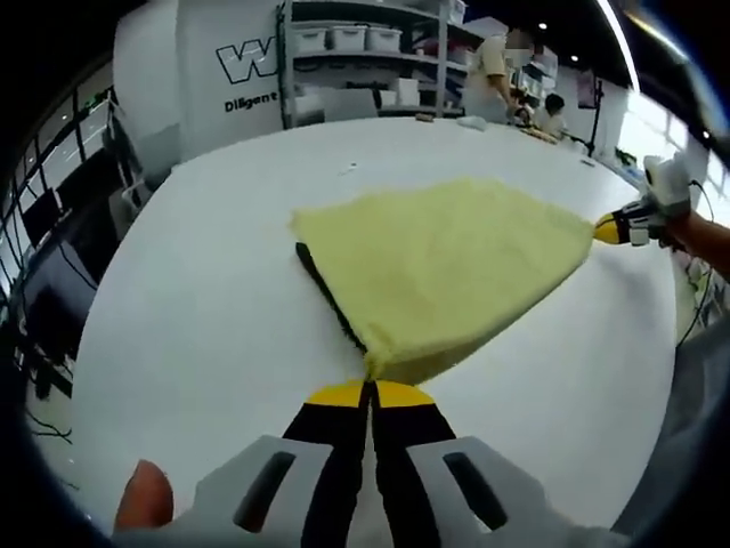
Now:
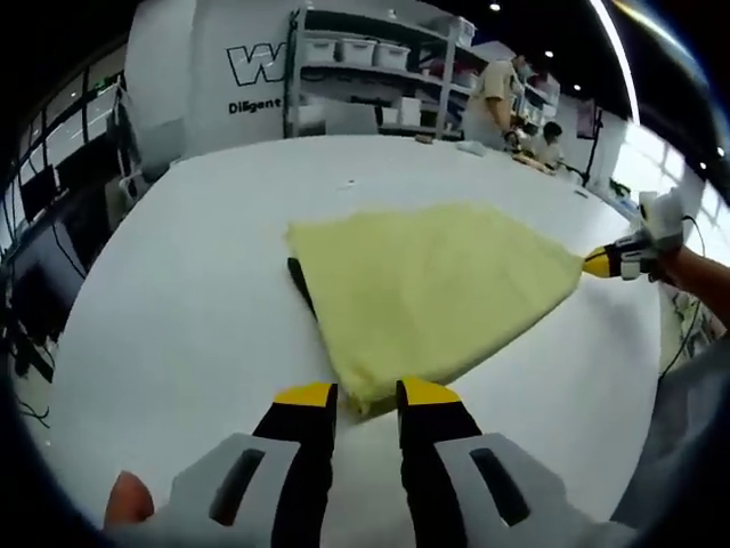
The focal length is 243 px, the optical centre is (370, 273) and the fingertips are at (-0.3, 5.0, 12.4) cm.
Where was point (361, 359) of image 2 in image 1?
[381, 326]
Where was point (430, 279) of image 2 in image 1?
[439, 254]
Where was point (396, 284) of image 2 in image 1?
[405, 262]
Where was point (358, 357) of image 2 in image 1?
[377, 324]
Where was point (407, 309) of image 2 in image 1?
[418, 286]
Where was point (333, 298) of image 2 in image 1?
[343, 279]
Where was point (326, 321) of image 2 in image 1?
[342, 297]
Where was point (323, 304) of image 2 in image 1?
[336, 282]
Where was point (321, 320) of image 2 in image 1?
[336, 297]
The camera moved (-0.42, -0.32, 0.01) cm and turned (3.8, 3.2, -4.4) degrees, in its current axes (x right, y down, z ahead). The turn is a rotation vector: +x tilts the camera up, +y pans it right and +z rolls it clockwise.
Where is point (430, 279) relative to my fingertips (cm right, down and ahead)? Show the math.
In image 1: (439, 254)
Lens distortion: small
Without the rotation = (439, 254) rotated by (-3.8, -3.2, 4.4) degrees = (425, 275)
Disparity in x = 425 − 430 = -5 px, too small to triangulate
Depth by eye ≈ 21.8 cm
Right of the camera = (x − centre x) × depth ÷ focal length = (430 − 370) × 21.8 ÷ 243 = 5.4 cm
Down from the camera = (y − centre y) × depth ÷ focal length = (279 − 273) × 21.8 ÷ 243 = 0.5 cm
Offset = (right, down, depth) − fingertips = (5.4, 0.5, 21.8) − (-0.3, 5.0, 12.4) = (5.7, -4.5, 9.4) cm
Between the fingers? no
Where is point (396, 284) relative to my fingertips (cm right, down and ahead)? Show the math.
In image 1: (405, 262)
Lens distortion: small
Without the rotation = (405, 262) rotated by (-3.8, -3.2, 4.4) degrees = (391, 280)
Disparity in x = 391 − 396 = -5 px, too small to triangulate
Depth by eye ≈ 20.8 cm
Right of the camera = (x − centre x) × depth ÷ focal length = (396 − 370) × 20.8 ÷ 243 = 2.2 cm
Down from the camera = (y − centre y) × depth ÷ focal length = (284 − 273) × 20.8 ÷ 243 = 0.9 cm
Offset = (right, down, depth) − fingertips = (2.2, 0.9, 20.8) − (-0.3, 5.0, 12.4) = (2.5, -4.1, 8.4) cm
Between the fingers? no
